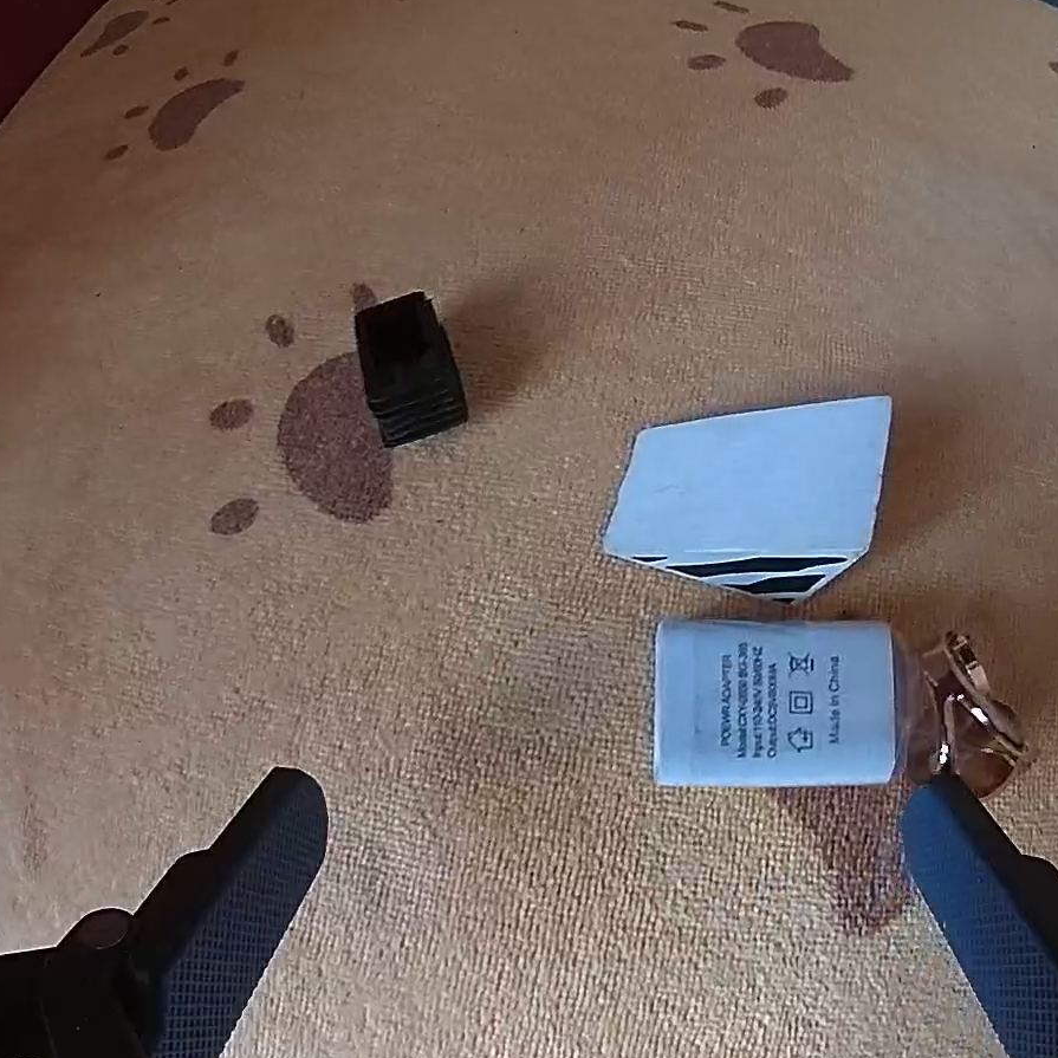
Would a small pan to the right move the white power adapter closer to the edge of the picture?
(1) yes
(2) no
2

Suppose the arm on whichever side of the frame is closer handles the white power adapter. Is that the left-side arm?
(1) yes
(2) no
2

